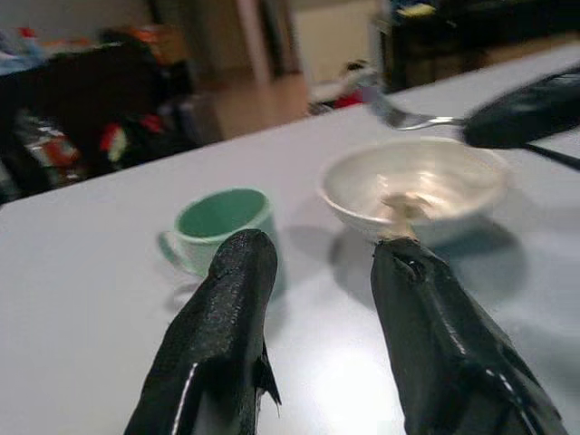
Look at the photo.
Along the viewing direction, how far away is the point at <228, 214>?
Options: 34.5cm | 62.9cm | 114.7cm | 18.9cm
34.5cm

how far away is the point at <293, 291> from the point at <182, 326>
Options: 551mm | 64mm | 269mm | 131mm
269mm

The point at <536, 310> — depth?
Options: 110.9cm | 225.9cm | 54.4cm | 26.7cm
26.7cm

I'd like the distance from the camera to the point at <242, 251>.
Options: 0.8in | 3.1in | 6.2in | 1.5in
3.1in

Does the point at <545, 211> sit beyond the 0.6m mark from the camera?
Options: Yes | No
No

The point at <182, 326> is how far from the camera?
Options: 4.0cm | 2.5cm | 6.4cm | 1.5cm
6.4cm

